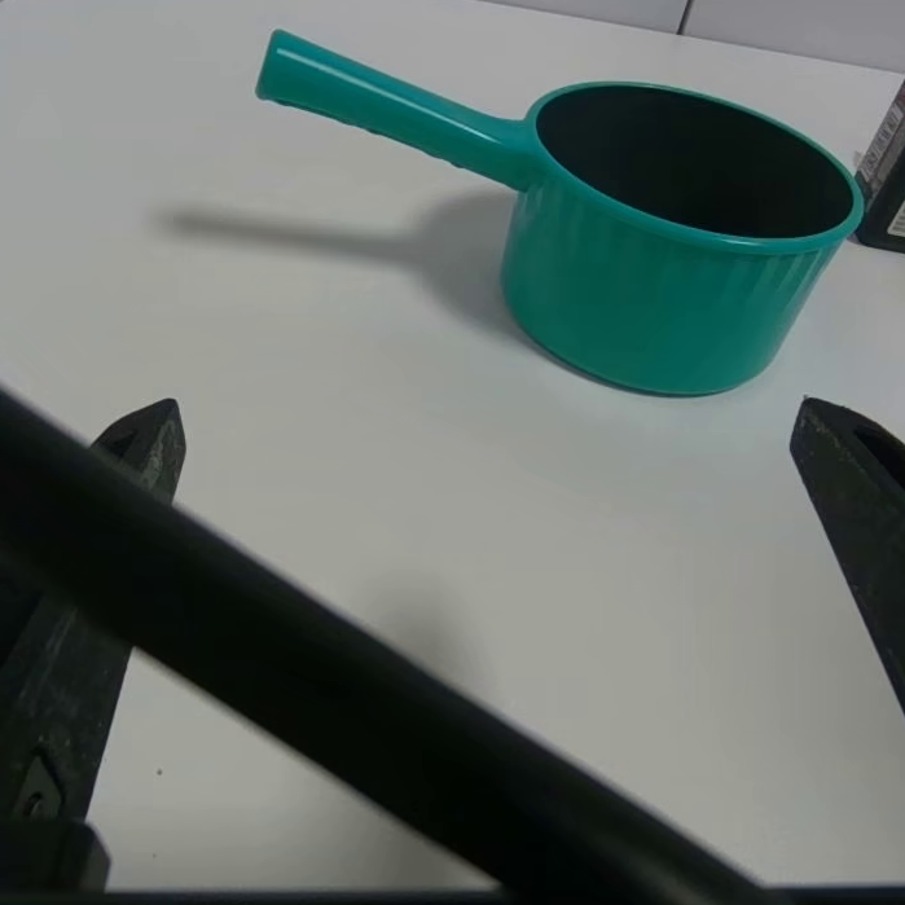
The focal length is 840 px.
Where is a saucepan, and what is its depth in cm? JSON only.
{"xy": [668, 290], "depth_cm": 24.8}
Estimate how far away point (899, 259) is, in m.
0.377
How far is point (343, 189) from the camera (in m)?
0.355
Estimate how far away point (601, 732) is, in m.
0.190
